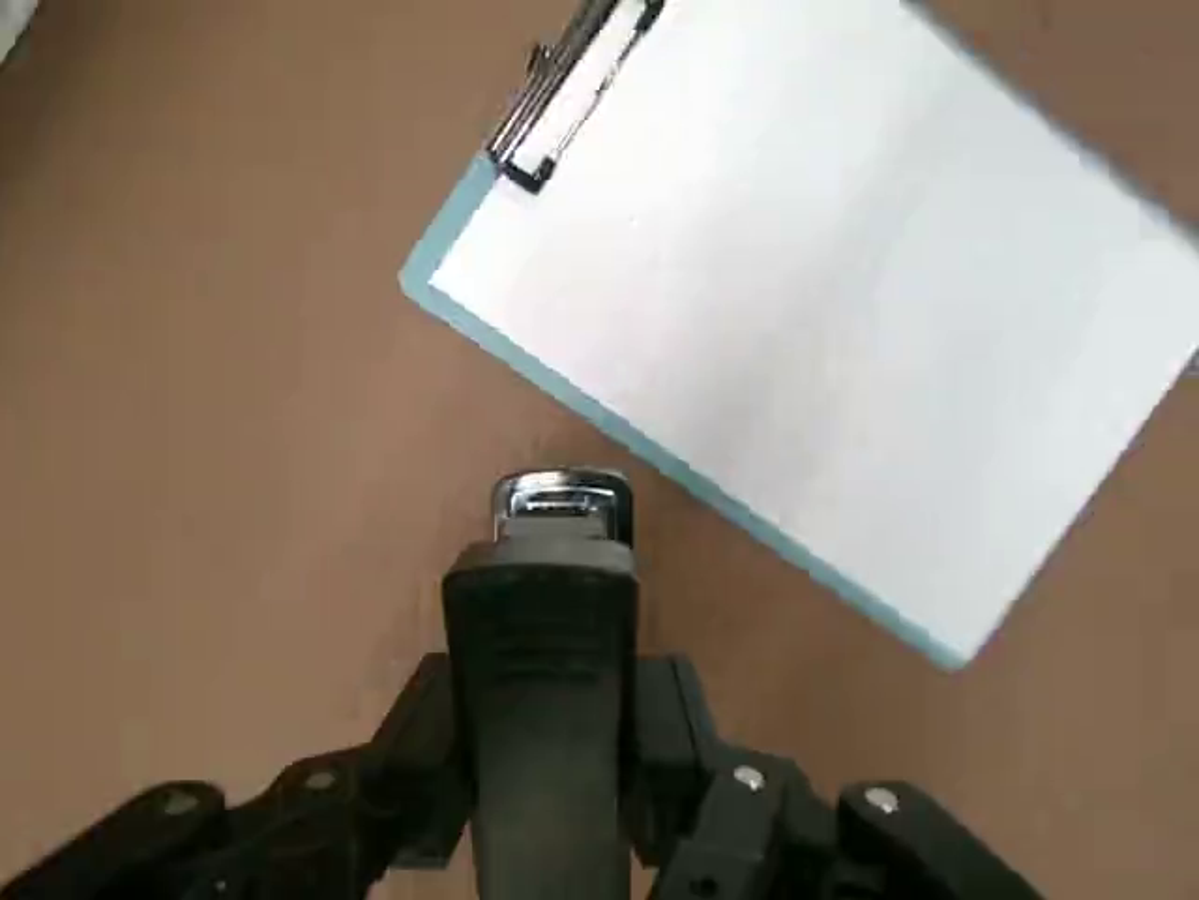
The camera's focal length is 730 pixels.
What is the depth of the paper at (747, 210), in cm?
32.3
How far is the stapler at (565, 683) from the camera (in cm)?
11.8
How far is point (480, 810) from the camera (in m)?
0.121
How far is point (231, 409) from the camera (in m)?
0.301
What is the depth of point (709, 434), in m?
0.315
